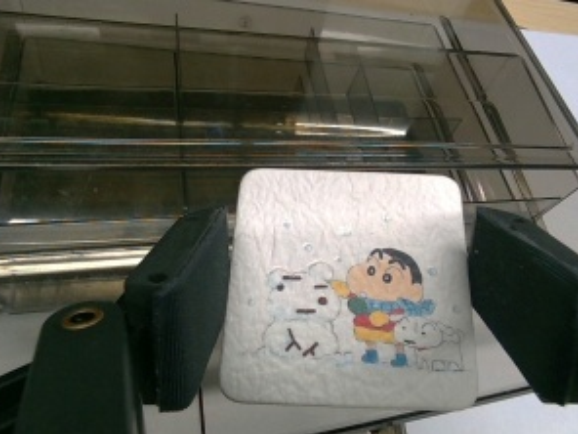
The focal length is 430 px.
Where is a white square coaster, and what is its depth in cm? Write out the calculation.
Location: (348, 335)
Edge pixels: (230, 284), (466, 293)
Apparent size = √((466 - 230)² + (293 - 284)²) = 236 px
Real size ≈ 5.2 cm
Distance = focal length · real size / apparent size = 430 · 5.2 / 236 = 9.5 cm
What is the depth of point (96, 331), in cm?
6.5
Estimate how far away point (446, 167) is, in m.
0.14
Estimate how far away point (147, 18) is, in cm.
19.9
